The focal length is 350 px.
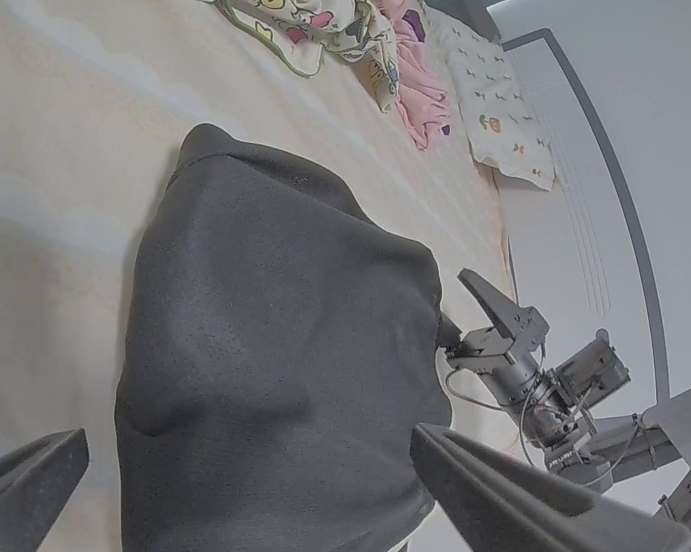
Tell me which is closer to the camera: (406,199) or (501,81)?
(406,199)

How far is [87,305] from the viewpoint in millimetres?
94

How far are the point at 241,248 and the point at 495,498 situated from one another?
0.343ft

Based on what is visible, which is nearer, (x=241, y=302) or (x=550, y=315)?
(x=241, y=302)

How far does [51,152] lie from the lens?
86 mm

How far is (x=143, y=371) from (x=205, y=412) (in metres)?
0.024

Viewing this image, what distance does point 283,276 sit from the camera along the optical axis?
0.461 ft

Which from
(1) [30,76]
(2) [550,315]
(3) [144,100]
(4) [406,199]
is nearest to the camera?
(1) [30,76]

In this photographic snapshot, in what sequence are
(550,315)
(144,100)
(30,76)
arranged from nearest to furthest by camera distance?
(30,76) < (144,100) < (550,315)

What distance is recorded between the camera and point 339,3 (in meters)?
0.217

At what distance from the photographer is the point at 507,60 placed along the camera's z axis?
4.123 feet

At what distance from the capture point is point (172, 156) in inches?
5.24

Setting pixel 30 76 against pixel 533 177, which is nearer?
pixel 30 76

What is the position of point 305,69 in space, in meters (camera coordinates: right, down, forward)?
(-0.024, -0.157, 0.244)

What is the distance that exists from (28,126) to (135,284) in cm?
6.7

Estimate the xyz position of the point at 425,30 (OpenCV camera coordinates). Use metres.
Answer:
(0.290, -0.755, 0.990)

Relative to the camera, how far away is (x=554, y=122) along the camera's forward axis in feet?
3.854

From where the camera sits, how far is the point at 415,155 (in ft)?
1.531

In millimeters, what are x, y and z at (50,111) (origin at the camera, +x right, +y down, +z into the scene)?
(-98, -58, 86)

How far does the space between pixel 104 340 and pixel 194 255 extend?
1.68 inches

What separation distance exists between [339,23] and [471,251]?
538mm

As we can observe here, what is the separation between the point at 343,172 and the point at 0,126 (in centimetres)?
22.6

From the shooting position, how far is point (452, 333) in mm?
397
